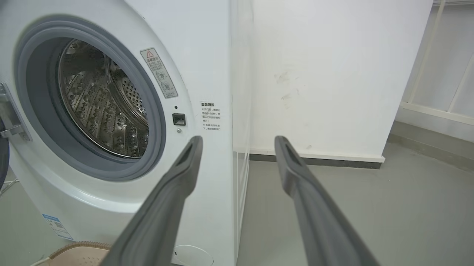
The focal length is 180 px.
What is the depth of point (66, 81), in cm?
44.9
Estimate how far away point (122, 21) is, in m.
0.264
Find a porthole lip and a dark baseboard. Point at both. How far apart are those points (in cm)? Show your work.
Porthole lip: at (61, 26), depth ≈ 28.1 cm
Dark baseboard: at (256, 157), depth ≈ 101.5 cm
Difference across the image ≈ 50.4 cm
Depth difference = 101.5 - 28.1 = 73.4 cm
Total distance = √(difference across the image² + depth difference²) = √(50.4² + 73.4²) = 89.0 cm
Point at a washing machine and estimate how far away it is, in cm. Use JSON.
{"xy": [126, 71], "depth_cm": 29.5}
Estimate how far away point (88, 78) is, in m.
0.624
